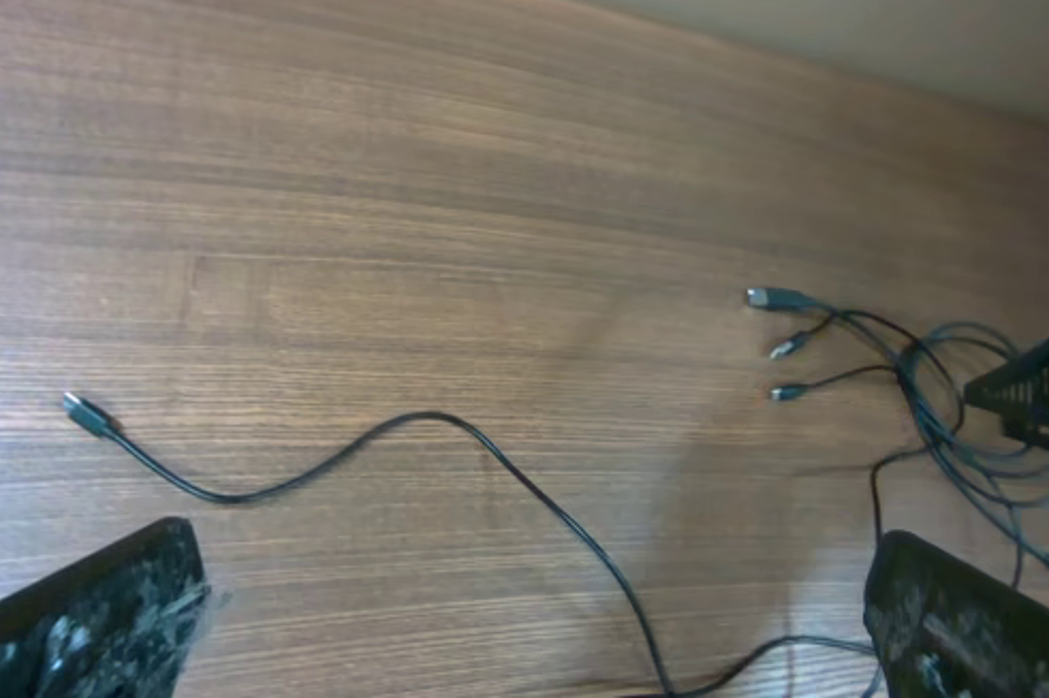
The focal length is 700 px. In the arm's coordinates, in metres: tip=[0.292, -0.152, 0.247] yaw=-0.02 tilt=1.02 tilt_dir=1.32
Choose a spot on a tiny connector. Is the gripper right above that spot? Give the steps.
Tiny connector: at (88, 417)
Where the gripper would land: (334, 660)
Offset right in the image: about -0.125 m
Offset up in the image: about 0.096 m
Image right, in the arm's axes = (cos(yaw), sin(yaw)) = (cos(-0.02), sin(-0.02)) = (1.000, -0.020)
Image up, in the arm's axes = (-sin(yaw), cos(yaw)) = (0.020, 1.000)
Move = offset right * image right + offset up * image up = -0.125 * (1.000, -0.020) + 0.096 * (0.020, 1.000) = (-0.123, 0.099) m
Target = tip + move = (0.292, -0.152) + (-0.123, 0.099) = (0.169, -0.053) m
Distance to move = sqrt((-0.123)^2 + 0.099^2) = 0.158 m
Lined up (within 0.02 m)? 0.158 >= 0.02, so no
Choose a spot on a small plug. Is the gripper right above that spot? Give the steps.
Small plug: at (787, 391)
Where the gripper would land: (334, 660)
Offset right in the image: about 0.277 m
Offset up in the image: about 0.177 m
Image right, in the arm's axes = (cos(yaw), sin(yaw)) = (cos(-0.02), sin(-0.02)) = (1.000, -0.020)
Image up, in the arm's axes = (-sin(yaw), cos(yaw)) = (0.020, 1.000)
Move = offset right * image right + offset up * image up = 0.277 * (1.000, -0.020) + 0.177 * (0.020, 1.000) = (0.281, 0.171) m
Target = tip + move = (0.292, -0.152) + (0.281, 0.171) = (0.573, 0.019) m
Distance to move = sqrt(0.281^2 + 0.171^2) = 0.329 m
Lined up (within 0.02 m)? 0.329 >= 0.02, so no
